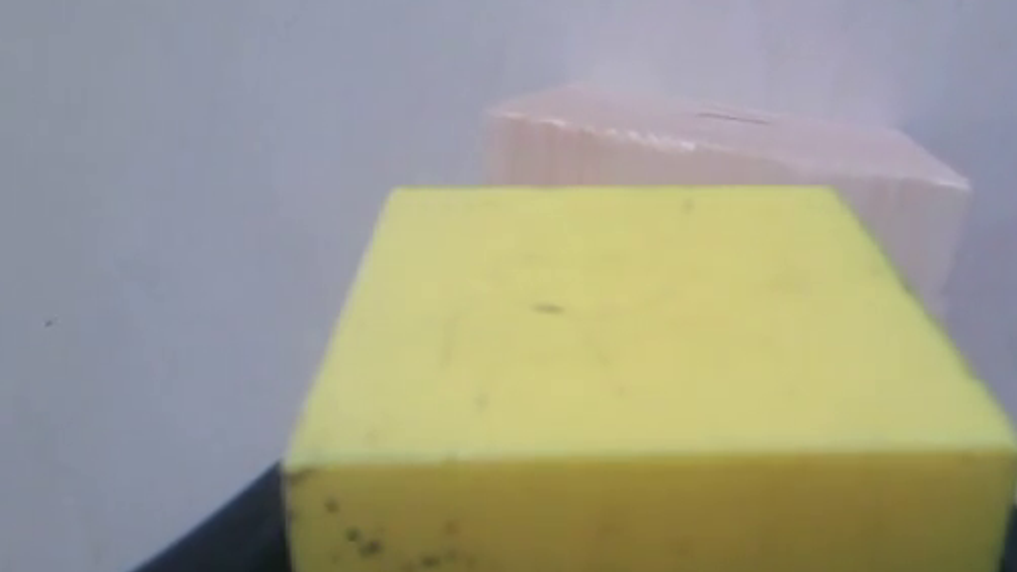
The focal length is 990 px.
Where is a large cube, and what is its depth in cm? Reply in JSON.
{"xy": [653, 404], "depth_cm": 7.3}
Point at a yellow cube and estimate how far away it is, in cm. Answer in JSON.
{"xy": [653, 465], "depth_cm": 6.8}
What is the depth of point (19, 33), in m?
0.246
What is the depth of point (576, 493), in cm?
6.8
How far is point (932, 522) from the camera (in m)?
0.071
